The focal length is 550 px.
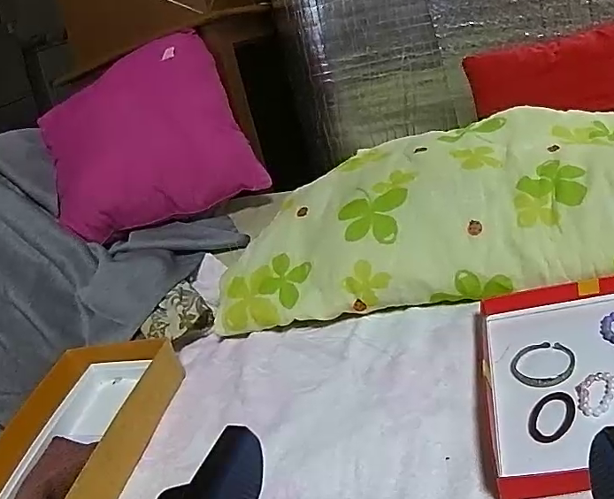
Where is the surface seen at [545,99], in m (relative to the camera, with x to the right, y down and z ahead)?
(0.464, -0.310, 0.985)

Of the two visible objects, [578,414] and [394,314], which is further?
[394,314]

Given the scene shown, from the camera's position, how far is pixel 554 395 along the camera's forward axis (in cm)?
44.5

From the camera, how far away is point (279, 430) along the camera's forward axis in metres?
0.541

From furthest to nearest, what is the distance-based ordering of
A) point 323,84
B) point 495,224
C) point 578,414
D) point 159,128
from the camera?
point 323,84
point 159,128
point 495,224
point 578,414

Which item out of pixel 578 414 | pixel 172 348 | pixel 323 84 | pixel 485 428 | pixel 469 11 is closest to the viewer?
pixel 578 414

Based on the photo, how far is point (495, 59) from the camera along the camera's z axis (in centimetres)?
104.0

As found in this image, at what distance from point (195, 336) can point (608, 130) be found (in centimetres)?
72.1

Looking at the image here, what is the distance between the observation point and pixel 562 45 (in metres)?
0.971

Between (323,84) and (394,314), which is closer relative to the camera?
(394,314)

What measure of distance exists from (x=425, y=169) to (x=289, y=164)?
1.902 ft

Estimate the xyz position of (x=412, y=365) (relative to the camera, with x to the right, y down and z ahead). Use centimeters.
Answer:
(11.3, 12.6, 57.0)

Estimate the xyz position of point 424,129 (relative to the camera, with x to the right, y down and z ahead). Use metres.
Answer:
(0.260, -0.276, 1.199)

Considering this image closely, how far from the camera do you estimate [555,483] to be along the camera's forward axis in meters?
0.351

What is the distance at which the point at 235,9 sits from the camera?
1.055 metres

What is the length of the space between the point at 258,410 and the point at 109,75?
75.7 cm

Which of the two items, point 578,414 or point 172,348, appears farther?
point 172,348

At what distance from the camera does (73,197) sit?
91.7 centimetres

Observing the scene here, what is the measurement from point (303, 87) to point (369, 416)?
0.909 m

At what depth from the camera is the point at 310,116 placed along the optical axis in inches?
50.06

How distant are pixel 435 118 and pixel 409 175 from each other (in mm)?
511

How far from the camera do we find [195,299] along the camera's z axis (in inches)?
31.16

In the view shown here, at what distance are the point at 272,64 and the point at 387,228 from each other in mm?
709
